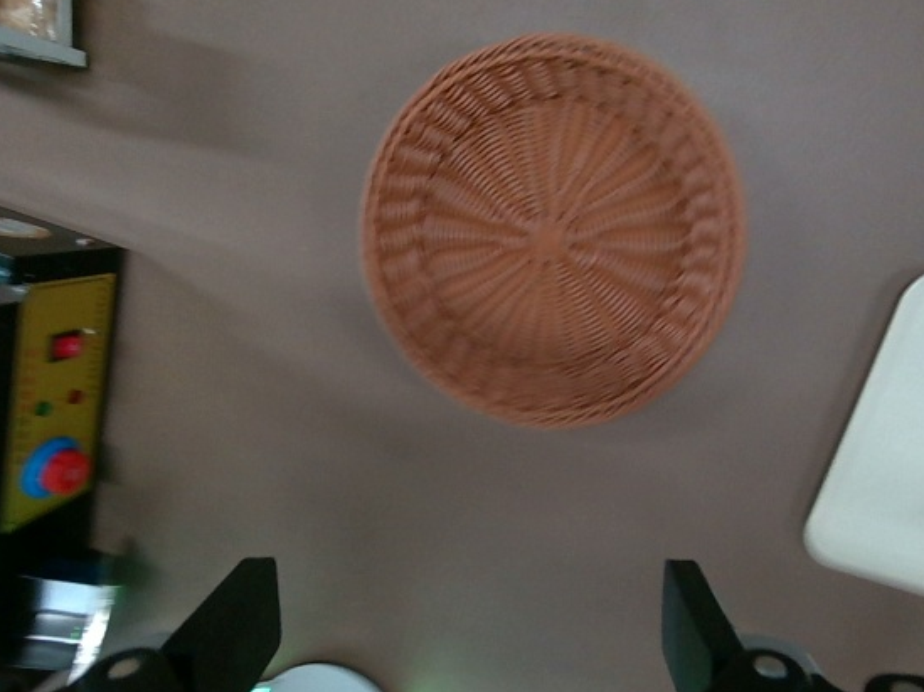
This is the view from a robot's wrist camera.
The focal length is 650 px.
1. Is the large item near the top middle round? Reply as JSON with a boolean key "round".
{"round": true}
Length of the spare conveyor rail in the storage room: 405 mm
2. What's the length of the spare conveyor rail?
The spare conveyor rail is 405 mm long.
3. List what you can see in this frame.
A round woven basket, part of a white rounded-corner object, a black and yellow control box with a red button, a white curved object at the bottom edge, part of a grey-edged object at the top left, and two black gripper fingers.
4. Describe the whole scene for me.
A wrist or gripper camera looks at a plain grey-brown surface with an empty reddish-brown wicker basket on it. A black box with a yellow control panel is at the left, and a white object with a rounded corner is cut off at the right. Two black gripper fingers come in from the bottom edge.
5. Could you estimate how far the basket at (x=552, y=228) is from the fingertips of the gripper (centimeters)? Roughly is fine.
approx. 41 cm
